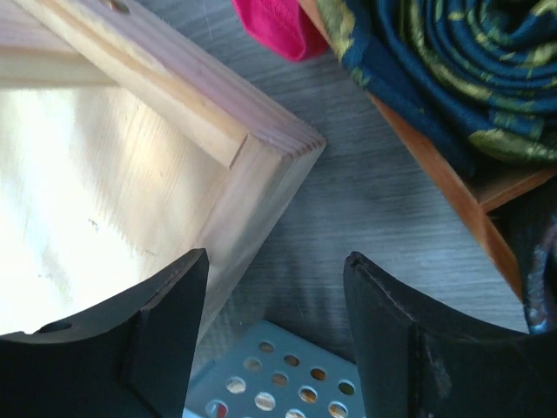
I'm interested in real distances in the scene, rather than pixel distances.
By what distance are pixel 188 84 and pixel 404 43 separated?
73mm

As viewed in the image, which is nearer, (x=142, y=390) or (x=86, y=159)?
(x=142, y=390)

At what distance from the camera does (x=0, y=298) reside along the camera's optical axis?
32.8 centimetres

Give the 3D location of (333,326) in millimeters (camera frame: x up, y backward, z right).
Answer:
(-62, -197, 29)

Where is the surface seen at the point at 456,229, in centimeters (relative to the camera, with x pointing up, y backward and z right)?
(-0.9, -15.8, 7.5)

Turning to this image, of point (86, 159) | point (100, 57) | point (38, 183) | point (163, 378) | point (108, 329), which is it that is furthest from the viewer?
point (38, 183)

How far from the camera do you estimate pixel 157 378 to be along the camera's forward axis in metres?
0.089

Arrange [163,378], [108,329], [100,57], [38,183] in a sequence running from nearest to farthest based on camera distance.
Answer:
1. [108,329]
2. [163,378]
3. [100,57]
4. [38,183]

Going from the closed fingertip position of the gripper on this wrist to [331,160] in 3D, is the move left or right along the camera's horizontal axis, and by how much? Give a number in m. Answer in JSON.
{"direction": "right", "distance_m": 0.026}

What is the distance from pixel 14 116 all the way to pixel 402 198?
0.831 feet

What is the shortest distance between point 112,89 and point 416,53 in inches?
6.89

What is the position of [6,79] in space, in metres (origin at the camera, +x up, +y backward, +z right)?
(0.043, -0.125, -0.091)

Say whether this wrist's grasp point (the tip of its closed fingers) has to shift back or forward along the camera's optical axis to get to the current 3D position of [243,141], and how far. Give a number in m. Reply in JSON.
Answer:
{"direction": "back", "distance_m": 0.023}

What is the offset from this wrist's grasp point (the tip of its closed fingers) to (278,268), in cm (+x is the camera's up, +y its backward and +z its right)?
(-1.2, -5.2, 0.2)

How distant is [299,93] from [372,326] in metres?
0.108

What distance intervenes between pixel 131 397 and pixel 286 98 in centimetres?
13.6

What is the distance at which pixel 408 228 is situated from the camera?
0.166 metres

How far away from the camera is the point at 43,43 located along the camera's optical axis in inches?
5.23

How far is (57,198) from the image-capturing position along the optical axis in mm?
257

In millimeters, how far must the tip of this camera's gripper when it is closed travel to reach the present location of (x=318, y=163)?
53

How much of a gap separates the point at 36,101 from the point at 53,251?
0.107 m

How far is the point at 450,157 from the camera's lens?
0.100m

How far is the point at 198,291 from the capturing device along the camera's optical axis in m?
0.133

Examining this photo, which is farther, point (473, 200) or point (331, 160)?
point (331, 160)

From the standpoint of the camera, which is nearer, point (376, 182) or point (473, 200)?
point (473, 200)

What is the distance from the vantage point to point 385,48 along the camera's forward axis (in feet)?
0.299

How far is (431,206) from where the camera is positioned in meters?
0.160
